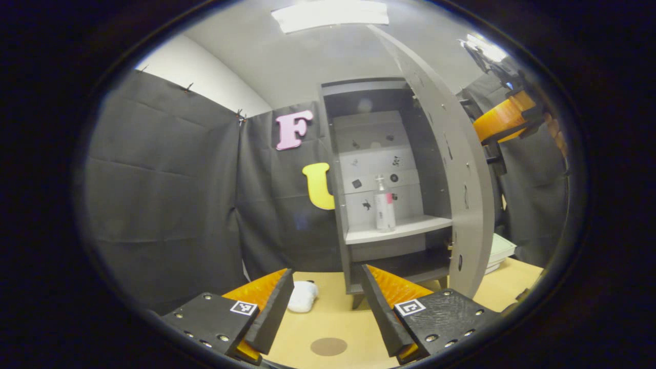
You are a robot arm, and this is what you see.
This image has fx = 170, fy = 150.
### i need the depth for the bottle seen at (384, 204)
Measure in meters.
0.491 meters.

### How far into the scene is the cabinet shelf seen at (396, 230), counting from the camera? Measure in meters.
Depth: 0.488 meters.

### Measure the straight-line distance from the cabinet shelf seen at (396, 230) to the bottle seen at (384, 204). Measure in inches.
I'd say 4.3 inches.

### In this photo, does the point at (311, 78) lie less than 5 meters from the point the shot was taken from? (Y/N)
Y

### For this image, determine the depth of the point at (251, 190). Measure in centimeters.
Around 105.2 centimeters.

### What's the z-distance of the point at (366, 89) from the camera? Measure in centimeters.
Approximately 53.3 centimeters.

